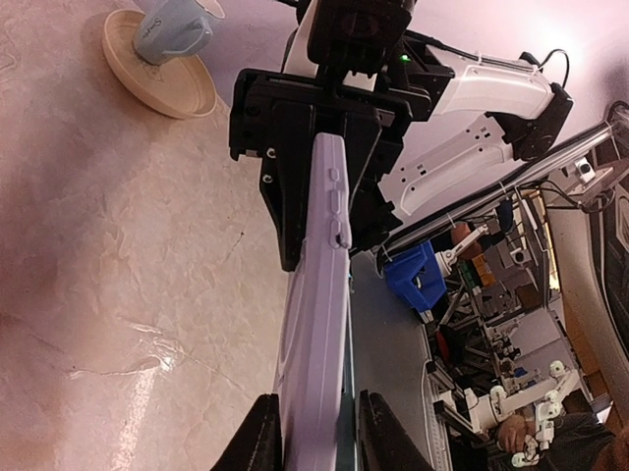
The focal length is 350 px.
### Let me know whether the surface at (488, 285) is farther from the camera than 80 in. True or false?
True.

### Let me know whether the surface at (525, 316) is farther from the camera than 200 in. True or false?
False.

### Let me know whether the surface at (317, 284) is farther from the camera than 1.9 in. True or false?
True.

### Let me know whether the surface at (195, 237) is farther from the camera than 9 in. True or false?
True.

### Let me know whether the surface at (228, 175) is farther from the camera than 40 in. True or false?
False.

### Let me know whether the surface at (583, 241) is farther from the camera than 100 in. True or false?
True.

